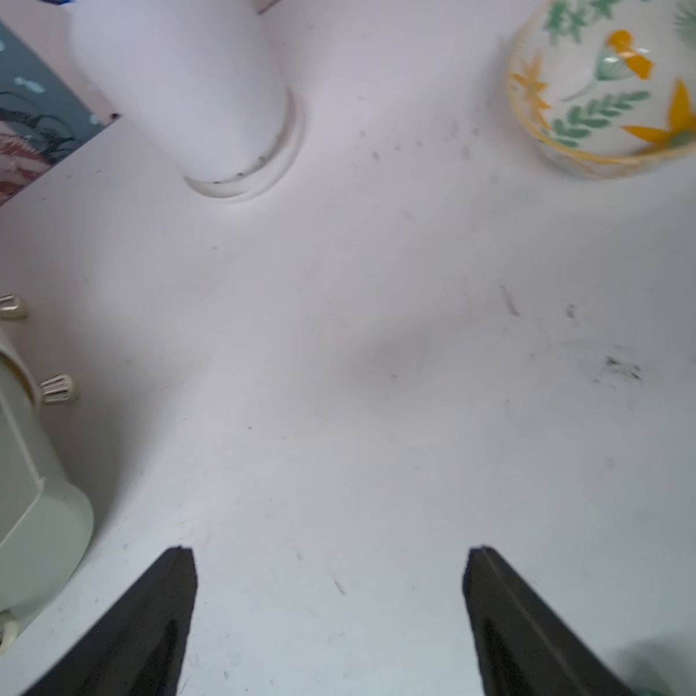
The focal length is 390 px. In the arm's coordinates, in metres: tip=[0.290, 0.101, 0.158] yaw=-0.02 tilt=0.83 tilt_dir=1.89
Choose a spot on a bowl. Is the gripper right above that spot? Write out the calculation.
Bowl: pixel (641, 91)
Spot straight below the gripper: (415, 515)
Gap right in the image ≈ 0.150 m
Gap up in the image ≈ 0.229 m
Image right, in the arm's axes = (cos(yaw), sin(yaw)) = (cos(-0.02), sin(-0.02)) = (1.000, -0.020)
Image up, in the arm's axes = (-sin(yaw), cos(yaw)) = (0.020, 1.000)
Move = gap right * image right + gap up * image up = 0.150 * (1.000, -0.020) + 0.229 * (0.020, 1.000) = (0.155, 0.226) m
New position = tip + move = (0.290, 0.101) + (0.155, 0.226) = (0.445, 0.327) m
Distance to move = sqrt(0.155^2 + 0.226^2) = 0.274 m
Lined up (within 0.02 m)? 0.274 >= 0.02, so no
